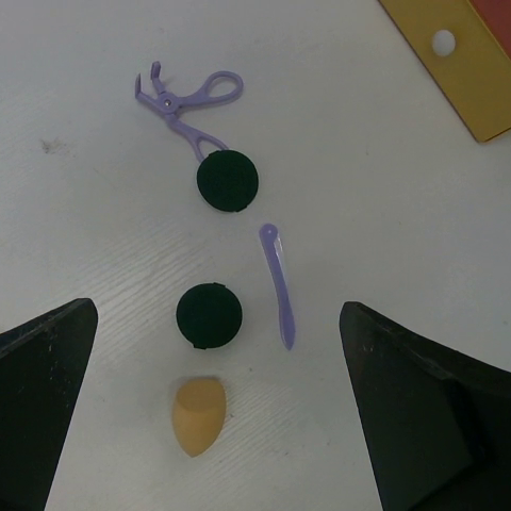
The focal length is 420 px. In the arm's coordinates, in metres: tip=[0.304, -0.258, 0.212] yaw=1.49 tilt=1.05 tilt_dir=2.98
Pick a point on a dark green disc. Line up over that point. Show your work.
Dark green disc: pixel (208, 311)
Spot straight below the gripper: (194, 321)
Error right in the image ≈ 0.010 m
Error up in the image ≈ 0.008 m
Image right, in the arm's axes = (cos(yaw), sin(yaw)) = (cos(1.49), sin(1.49)) = (0.081, 0.997)
Image up, in the arm's axes = (-sin(yaw), cos(yaw)) = (-0.997, 0.081)
Move = error right * image right + error up * image up = 0.010 * (0.081, 0.997) + 0.008 * (-0.997, 0.081) = (-0.007, 0.011) m
New position = tip + move = (0.304, -0.258) + (-0.007, 0.011) = (0.297, -0.247) m
Distance to move = sqrt((-0.007)^2 + 0.011^2) = 0.013 m
Lined up already (within 0.02 m)? 0.013 < 0.02, so yes
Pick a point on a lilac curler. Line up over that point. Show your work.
Lilac curler: pixel (269, 234)
Spot straight below the gripper: (194, 321)
Error right in the image ≈ 0.061 m
Error up in the image ≈ 0.072 m
Image right, in the arm's axes = (cos(yaw), sin(yaw)) = (cos(1.49), sin(1.49)) = (0.081, 0.997)
Image up, in the arm's axes = (-sin(yaw), cos(yaw)) = (-0.997, 0.081)
Move = error right * image right + error up * image up = 0.061 * (0.081, 0.997) + 0.072 * (-0.997, 0.081) = (-0.067, 0.067) m
New position = tip + move = (0.304, -0.258) + (-0.067, 0.067) = (0.237, -0.191) m
Distance to move = sqrt((-0.067)^2 + 0.067^2) = 0.095 m
Lined up already (within 0.02 m)? 0.095 >= 0.02, so no
